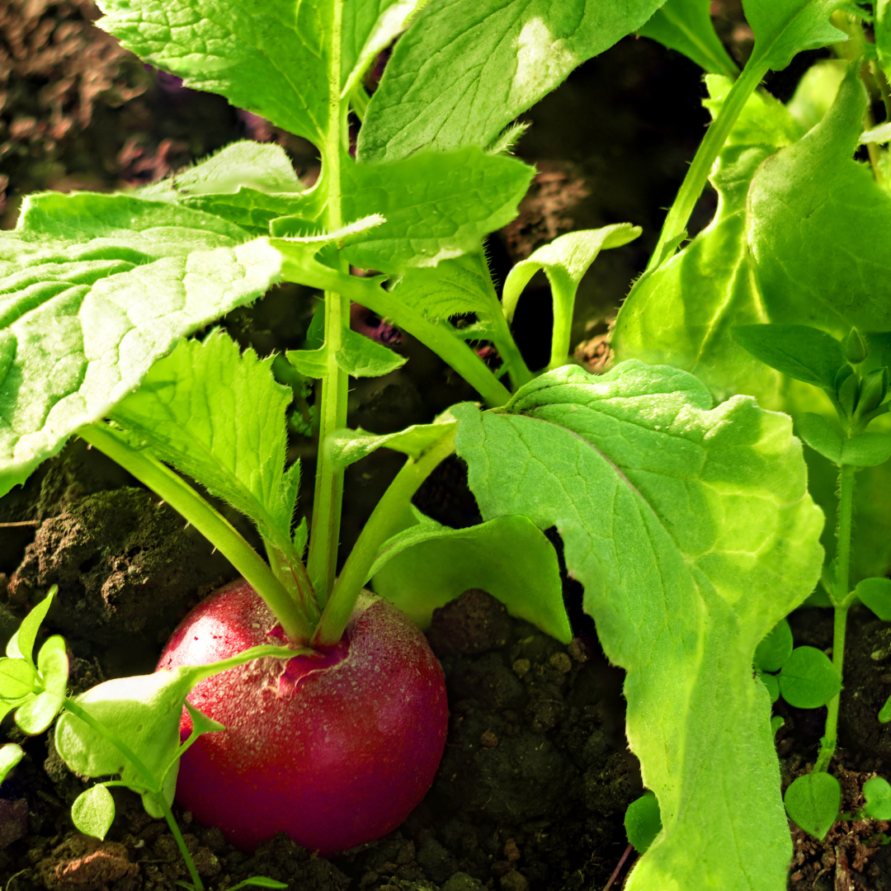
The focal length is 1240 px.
**Question:** Width across the radish, please.
**Answer:** 3.6cm

**Question:** Edge to edge, how wide is the leaf stem at (x=204, y=525)?
**Answer:** 0.3cm

**Question:** I want the one farther from the camera, the green stalk at (x=840, y=611) or the broad green leaf at (x=221, y=429).
**Answer:** The green stalk

**Question:** I'm wondering how far the green stalk at (x=840, y=611) is from the small round leaf at (x=813, y=803).
**Answer:** 2.8cm

**Question:** What's the distance to the leaf stem at (x=204, y=525) from the camera position?
**Answer:** 17.0cm

